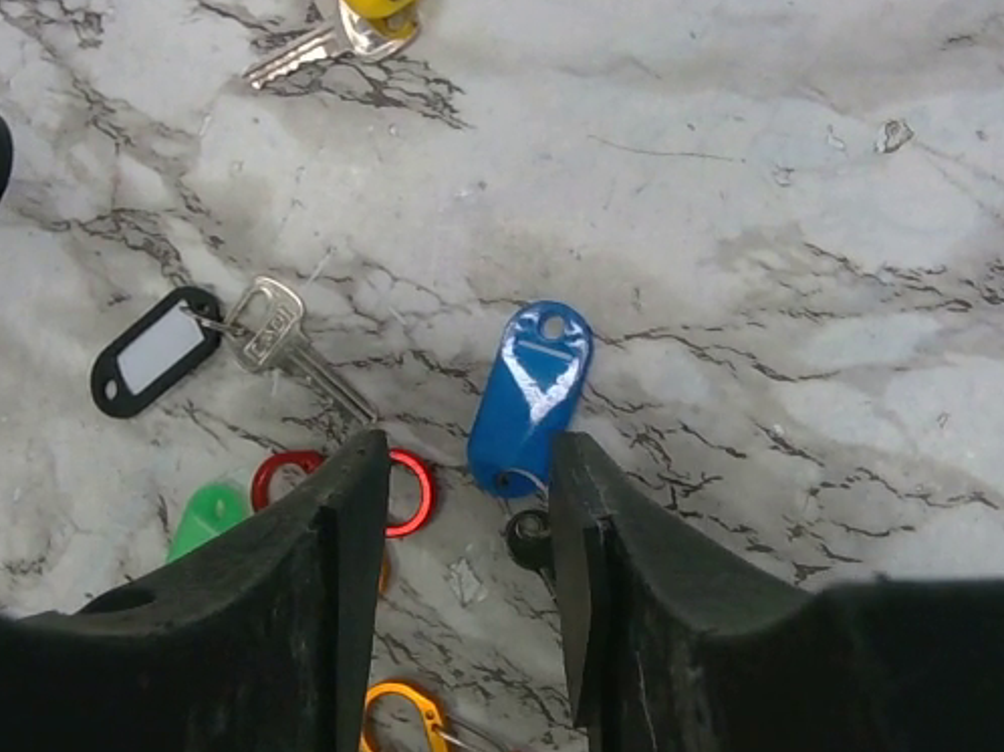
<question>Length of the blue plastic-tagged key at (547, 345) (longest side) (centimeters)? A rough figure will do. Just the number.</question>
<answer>5</answer>
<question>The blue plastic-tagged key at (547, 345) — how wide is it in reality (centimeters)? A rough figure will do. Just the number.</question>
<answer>2</answer>
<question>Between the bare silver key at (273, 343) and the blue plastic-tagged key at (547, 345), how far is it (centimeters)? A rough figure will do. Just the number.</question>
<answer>8</answer>
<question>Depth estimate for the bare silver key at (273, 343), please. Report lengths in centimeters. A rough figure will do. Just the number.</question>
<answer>22</answer>
